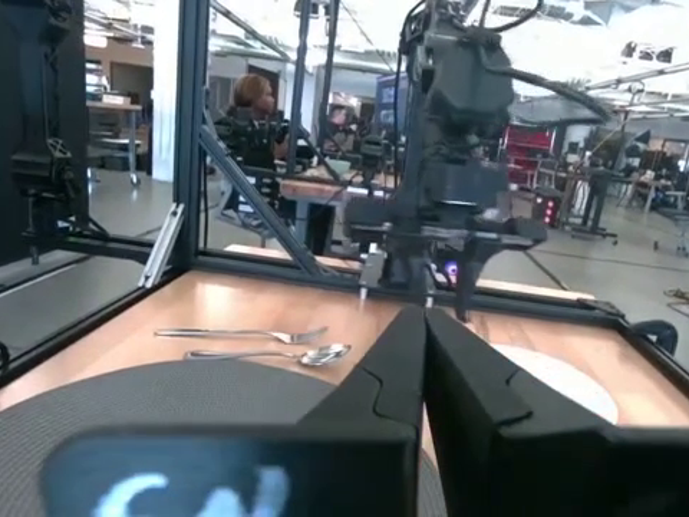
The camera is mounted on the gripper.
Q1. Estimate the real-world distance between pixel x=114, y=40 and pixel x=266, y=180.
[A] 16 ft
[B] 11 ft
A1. B

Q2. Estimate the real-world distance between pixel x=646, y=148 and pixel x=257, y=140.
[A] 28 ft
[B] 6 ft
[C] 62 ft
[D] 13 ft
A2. D

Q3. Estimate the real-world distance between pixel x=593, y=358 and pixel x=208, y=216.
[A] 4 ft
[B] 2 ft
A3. B

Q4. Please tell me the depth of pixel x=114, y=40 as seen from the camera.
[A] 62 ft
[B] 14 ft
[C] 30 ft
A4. B

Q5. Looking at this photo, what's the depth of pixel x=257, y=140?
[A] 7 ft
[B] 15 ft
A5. A

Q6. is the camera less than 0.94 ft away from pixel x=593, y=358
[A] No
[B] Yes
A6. A

